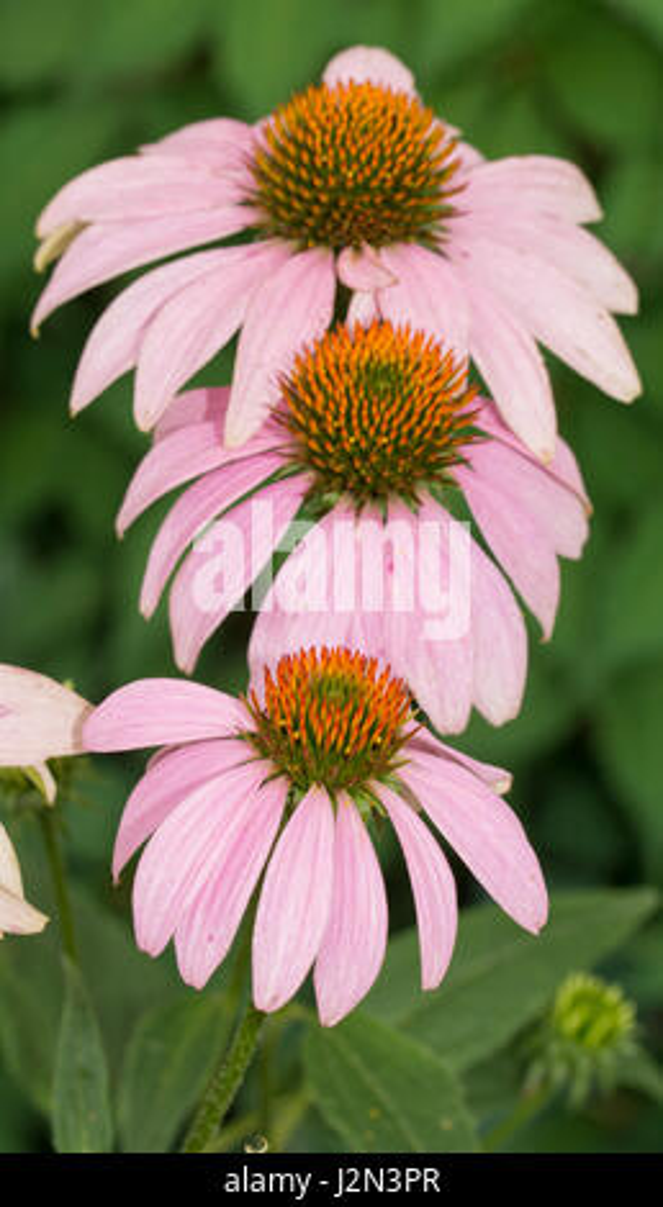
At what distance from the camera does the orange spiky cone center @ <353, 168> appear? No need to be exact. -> 19 in
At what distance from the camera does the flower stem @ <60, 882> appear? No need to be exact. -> 18 in
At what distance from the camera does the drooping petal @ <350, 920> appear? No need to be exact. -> 15 in
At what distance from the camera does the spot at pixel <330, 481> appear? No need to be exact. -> 18 in
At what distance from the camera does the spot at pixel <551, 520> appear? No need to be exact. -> 18 in
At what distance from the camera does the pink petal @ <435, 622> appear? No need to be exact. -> 17 in
